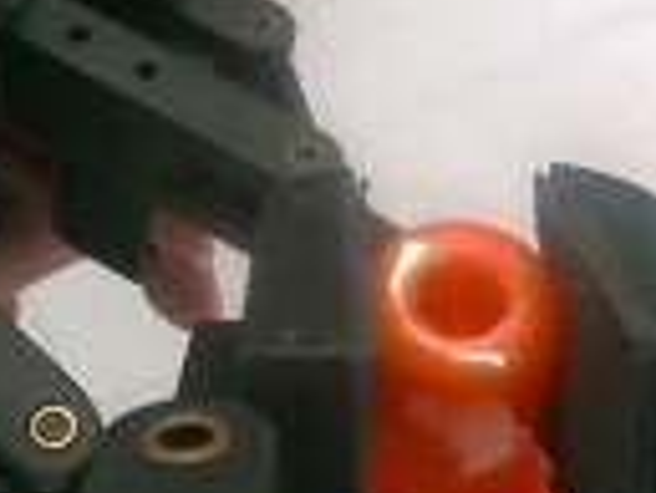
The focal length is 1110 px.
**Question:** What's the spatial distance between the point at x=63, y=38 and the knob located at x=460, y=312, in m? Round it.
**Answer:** 0.07 meters.

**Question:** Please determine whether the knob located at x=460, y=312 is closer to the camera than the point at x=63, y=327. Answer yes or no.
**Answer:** Yes.

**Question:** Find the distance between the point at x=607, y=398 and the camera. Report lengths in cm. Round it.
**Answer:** 8 centimeters.

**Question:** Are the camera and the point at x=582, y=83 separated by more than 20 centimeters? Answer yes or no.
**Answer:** Yes.

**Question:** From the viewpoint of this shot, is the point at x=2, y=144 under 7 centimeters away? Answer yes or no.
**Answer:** No.

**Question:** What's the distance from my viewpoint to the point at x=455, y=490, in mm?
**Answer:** 93 millimeters.

